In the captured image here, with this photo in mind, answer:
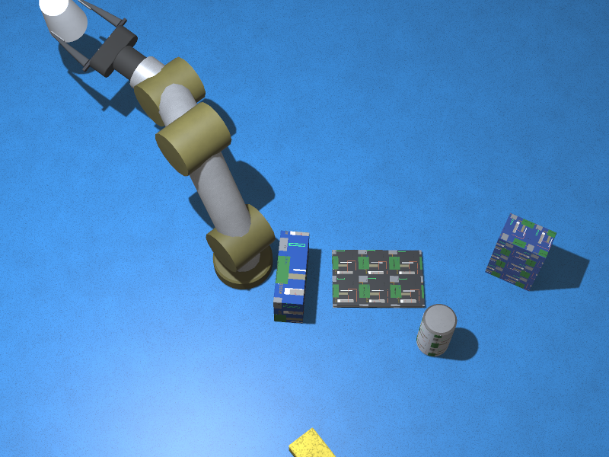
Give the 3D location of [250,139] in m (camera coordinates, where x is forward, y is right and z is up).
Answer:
(2.178, -0.124, 0.202)

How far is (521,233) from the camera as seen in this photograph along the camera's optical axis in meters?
1.892

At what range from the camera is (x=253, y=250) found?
1.898 meters

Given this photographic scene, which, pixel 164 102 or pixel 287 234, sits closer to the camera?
pixel 164 102

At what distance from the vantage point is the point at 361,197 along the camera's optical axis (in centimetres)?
210.9

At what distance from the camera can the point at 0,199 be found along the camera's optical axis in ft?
6.890

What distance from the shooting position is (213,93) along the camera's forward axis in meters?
2.238

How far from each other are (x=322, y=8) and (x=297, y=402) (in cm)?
100.6

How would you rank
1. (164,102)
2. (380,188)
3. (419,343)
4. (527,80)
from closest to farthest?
(164,102), (419,343), (380,188), (527,80)

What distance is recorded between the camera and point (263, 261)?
199.4cm

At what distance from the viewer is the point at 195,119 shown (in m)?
1.726

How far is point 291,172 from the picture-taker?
7.014 feet

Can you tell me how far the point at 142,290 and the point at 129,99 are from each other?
493 mm

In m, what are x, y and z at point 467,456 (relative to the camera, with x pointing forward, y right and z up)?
(1.841, 0.315, -0.439)

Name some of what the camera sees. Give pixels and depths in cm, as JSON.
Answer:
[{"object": "box", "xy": [291, 276], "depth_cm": 190.7}, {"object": "cup", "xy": [64, 18], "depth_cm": 187.3}]

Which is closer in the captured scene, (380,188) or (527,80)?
(380,188)

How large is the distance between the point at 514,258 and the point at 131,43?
0.878 m

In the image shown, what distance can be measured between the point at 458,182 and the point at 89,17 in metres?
0.988
